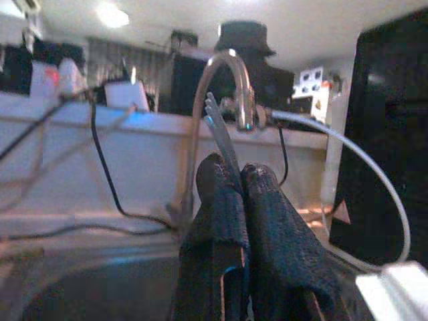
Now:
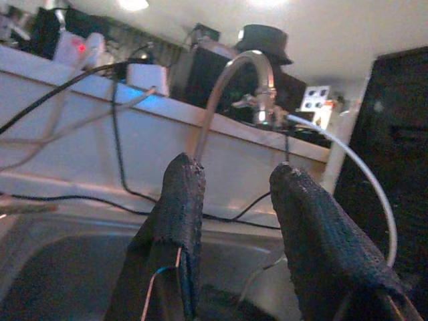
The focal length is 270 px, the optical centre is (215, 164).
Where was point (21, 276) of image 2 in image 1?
out of view
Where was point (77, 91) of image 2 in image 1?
[56, 122]
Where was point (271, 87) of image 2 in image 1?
[249, 87]
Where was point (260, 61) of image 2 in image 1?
[234, 62]
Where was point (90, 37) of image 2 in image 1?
[63, 63]
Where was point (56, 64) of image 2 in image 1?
[32, 98]
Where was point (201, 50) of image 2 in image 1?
[179, 58]
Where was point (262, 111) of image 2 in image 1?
[243, 113]
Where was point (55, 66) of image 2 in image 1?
[32, 100]
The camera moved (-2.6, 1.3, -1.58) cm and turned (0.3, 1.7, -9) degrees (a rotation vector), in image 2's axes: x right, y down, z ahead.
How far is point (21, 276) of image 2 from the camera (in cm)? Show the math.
Match in image 1: out of view, so can't triangulate
Depth ≈ 29.0 cm
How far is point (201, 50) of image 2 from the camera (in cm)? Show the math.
Match in image 1: (179, 58)
Lens distortion: small
Corrected for the turn = (179, 58) rotated by (-0.3, -1.7, 9) degrees = (188, 54)
Shift in x = 188 − 201 = -13 px
Pixels from centre = 188 − 215 = -27 px
Depth = (focal length × move right − pixels from centre × move ahead) / shift = (270 × (-2.6) − (-27) × (-1.58)) / (-13) = (-702 − 42.66) / (-13) = -744.66 / (-13) = 57.3 cm
